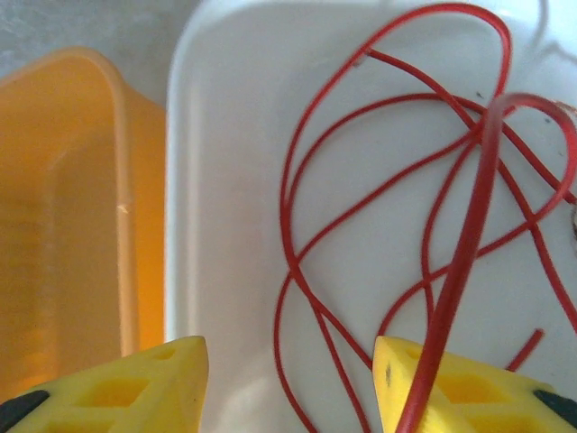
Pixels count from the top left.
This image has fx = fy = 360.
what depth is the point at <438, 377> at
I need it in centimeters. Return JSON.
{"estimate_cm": 6.9}
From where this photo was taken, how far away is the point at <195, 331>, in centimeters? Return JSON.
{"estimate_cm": 13.9}
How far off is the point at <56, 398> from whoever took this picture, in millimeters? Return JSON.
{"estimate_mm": 62}
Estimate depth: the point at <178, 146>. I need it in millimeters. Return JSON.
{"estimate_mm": 144}
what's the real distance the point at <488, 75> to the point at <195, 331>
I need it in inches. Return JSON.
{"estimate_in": 6.5}
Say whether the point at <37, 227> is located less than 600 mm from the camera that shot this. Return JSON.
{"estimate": true}
